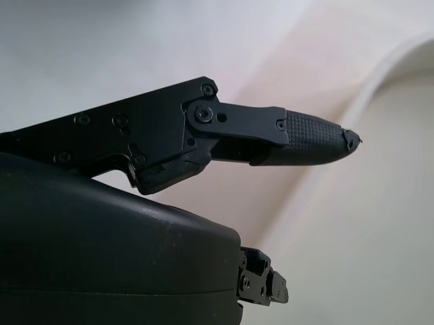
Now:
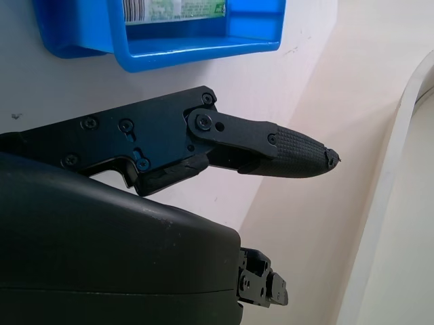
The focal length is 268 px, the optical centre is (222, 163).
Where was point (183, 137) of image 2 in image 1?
moved
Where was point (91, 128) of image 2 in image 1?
on the gripper
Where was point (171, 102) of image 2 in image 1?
on the gripper
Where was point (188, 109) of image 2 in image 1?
on the gripper
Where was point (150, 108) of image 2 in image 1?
on the gripper
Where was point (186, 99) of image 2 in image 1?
on the gripper
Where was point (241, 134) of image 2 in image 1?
on the gripper
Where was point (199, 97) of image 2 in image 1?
on the gripper
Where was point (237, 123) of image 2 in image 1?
on the gripper
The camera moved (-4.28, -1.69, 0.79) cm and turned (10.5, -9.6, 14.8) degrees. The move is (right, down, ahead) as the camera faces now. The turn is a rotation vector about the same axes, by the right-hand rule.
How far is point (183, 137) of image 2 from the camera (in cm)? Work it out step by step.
Same point in image 1: it moved, so can't triangulate
Depth by eye ≈ 8.4 cm
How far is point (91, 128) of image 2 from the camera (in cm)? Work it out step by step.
Same point in image 1: it moves with the camera, so can't triangulate
Depth by eye ≈ 7.4 cm
